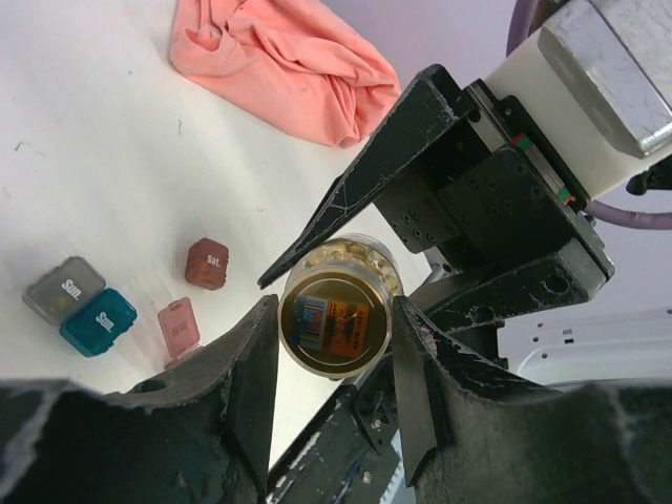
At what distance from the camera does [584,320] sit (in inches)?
15.56

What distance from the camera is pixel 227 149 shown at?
420 millimetres

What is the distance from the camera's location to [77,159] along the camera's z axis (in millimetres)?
299

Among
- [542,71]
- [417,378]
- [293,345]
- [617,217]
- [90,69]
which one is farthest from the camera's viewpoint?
[90,69]

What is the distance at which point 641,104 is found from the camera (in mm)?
94

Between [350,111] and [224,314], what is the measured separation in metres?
0.356

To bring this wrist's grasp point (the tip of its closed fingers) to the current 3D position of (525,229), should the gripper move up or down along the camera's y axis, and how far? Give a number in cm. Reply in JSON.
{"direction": "up", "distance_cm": 2.8}

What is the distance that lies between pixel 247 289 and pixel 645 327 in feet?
1.184

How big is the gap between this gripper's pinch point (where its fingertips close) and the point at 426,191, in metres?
0.074

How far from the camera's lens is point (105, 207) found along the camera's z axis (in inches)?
11.96

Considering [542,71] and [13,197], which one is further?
[13,197]

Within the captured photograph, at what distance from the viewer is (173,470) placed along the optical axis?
0.030 metres

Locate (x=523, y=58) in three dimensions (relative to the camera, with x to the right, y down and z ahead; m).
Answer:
(0.060, -0.064, 0.135)

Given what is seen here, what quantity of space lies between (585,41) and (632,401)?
0.308ft

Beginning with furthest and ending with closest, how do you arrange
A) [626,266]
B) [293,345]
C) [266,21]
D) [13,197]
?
[626,266] > [266,21] > [13,197] > [293,345]

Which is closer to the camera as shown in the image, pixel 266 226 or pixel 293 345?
pixel 293 345

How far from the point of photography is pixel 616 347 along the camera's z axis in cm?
36.1

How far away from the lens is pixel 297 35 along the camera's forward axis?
519 mm

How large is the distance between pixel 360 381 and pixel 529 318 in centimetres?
39.6

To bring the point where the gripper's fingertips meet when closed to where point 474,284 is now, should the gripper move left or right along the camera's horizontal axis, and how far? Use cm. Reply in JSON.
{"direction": "right", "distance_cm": 5.6}

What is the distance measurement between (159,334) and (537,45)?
0.296m

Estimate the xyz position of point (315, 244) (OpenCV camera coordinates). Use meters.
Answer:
(-0.012, -0.003, 0.181)

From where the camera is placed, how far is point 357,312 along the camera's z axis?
0.122 m

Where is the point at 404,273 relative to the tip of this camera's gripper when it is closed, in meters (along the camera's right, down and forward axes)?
(0.099, 0.015, 0.484)

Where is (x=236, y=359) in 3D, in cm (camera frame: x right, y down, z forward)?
(-2.2, 2.3, 8.5)

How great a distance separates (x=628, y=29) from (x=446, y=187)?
0.295 feet

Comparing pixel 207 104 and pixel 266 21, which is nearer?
pixel 207 104
